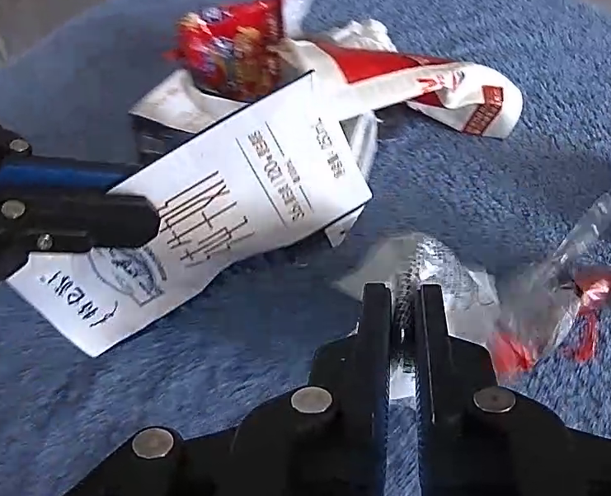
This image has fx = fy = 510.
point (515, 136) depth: 276 millimeters.
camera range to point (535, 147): 269 millimeters.
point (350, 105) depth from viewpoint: 229 millimeters.
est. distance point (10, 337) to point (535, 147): 313 millimeters.
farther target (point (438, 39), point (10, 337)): Point (438, 39).
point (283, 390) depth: 213 millimeters.
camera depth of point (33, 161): 146 millimeters.
